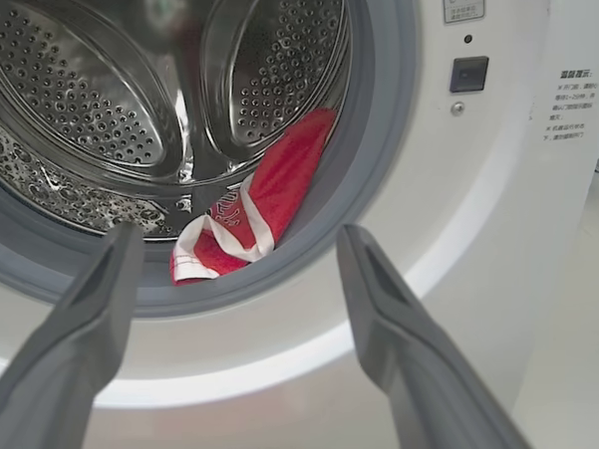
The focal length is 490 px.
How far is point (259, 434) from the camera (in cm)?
40.8
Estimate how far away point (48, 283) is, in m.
0.325
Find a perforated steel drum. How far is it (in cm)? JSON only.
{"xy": [140, 31], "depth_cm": 60.5}
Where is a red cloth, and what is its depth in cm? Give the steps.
Pixel: (232, 235)
Endpoints: (183, 283), (325, 144)
Size in the image = √((325 - 183)² + (283 - 144)²) = 199 px
Physical size ≈ 12.9 cm
Distance from the camera = focal length · physical size / size in the image = 490 · 12.9 / 199 = 31.8 cm
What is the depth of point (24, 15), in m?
0.590
